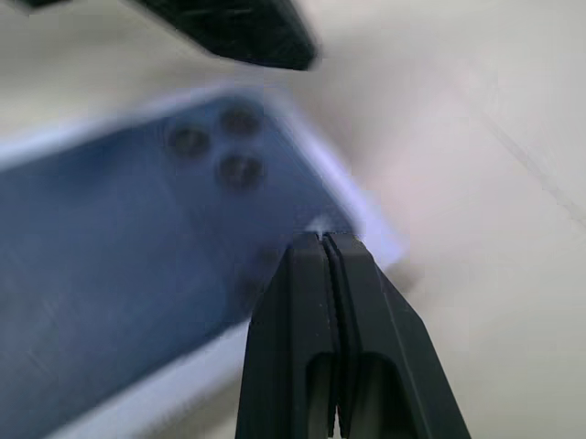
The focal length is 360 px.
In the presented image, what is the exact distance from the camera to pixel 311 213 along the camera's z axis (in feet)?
0.446

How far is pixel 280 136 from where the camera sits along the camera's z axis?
0.508 ft

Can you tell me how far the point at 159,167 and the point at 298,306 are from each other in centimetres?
9.3

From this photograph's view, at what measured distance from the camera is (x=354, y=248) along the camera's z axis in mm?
80

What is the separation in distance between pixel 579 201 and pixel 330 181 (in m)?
0.129

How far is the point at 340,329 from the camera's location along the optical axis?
0.208 ft

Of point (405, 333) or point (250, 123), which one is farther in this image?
point (250, 123)

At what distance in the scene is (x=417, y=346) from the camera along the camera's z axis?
0.205ft

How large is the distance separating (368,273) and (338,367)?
20mm

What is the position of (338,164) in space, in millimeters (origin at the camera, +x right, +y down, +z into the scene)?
(21, -23, 154)

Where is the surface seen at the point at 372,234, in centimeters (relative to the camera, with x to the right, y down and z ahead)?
(3.2, 0.6, 13.7)

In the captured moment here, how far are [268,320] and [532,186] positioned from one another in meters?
0.169

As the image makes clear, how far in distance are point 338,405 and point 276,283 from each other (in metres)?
0.025

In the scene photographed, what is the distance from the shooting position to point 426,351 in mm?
62

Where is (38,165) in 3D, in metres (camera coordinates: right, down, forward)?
(-0.091, -0.019, 0.130)

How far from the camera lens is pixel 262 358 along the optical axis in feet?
0.198

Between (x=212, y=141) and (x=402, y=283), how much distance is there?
9.2 centimetres

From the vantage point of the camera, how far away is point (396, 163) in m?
0.163

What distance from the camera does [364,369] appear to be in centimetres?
5.9

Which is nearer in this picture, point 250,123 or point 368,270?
point 368,270
